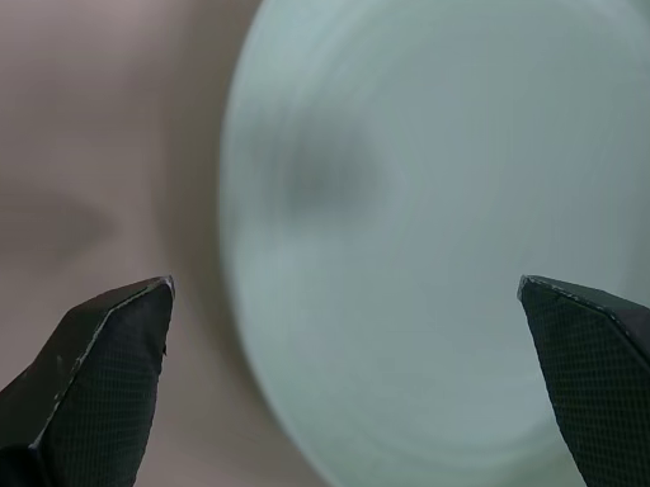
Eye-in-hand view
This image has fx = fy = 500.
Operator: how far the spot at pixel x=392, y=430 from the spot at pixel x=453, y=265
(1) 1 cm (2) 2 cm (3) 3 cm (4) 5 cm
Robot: 4
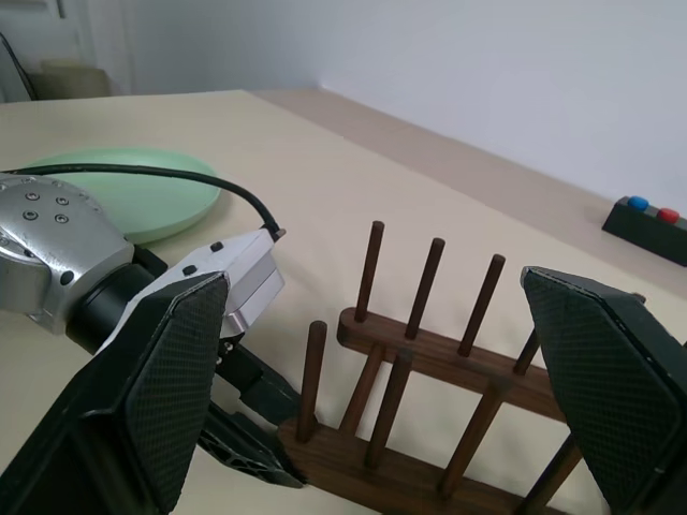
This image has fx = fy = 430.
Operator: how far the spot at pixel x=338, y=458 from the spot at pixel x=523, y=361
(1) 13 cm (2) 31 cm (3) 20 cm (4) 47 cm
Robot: 1
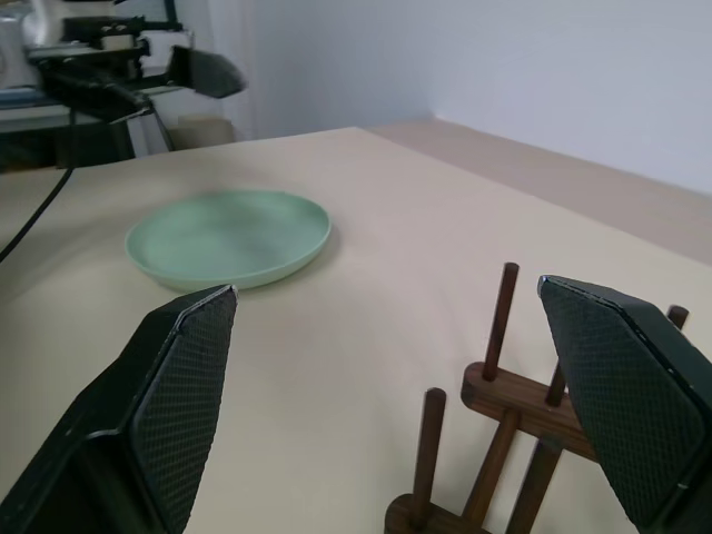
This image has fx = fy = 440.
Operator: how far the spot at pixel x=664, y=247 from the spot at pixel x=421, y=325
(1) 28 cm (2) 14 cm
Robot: 1
